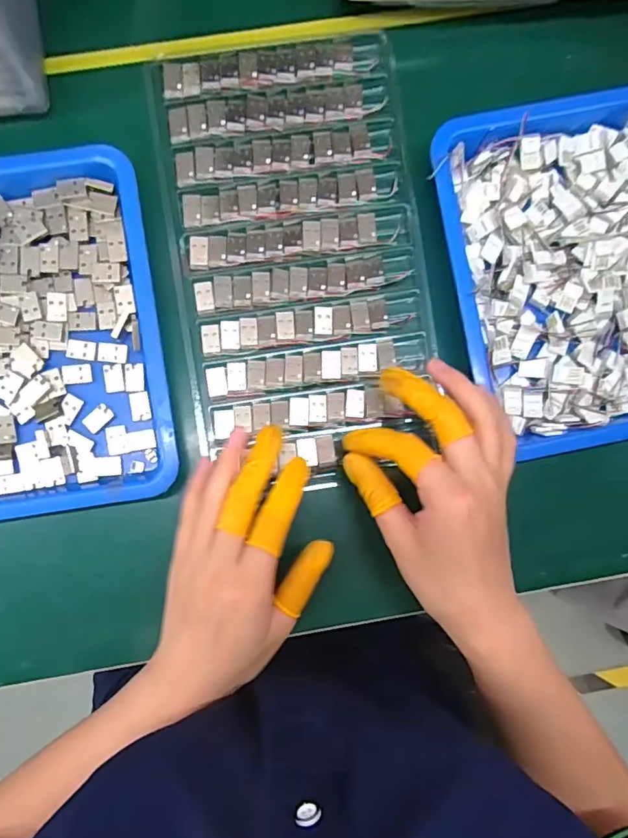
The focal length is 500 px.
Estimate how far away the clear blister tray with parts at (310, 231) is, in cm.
33.1
